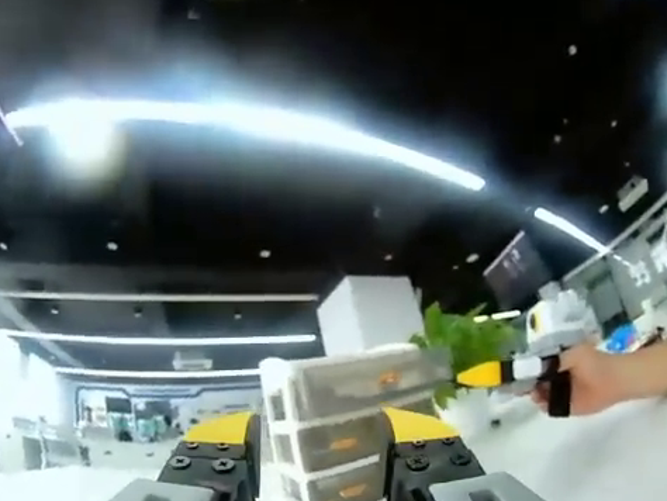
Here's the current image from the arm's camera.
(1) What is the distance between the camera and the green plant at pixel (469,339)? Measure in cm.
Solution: Its depth is about 65.8 cm.
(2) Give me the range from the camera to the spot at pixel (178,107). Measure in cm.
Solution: About 148.9 cm.
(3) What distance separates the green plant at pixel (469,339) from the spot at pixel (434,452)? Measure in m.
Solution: Looks like 0.683 m.
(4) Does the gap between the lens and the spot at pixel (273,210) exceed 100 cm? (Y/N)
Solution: Y.
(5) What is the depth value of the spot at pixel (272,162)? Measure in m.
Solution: It's about 2.447 m away.
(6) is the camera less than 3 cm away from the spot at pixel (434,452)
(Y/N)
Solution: N.
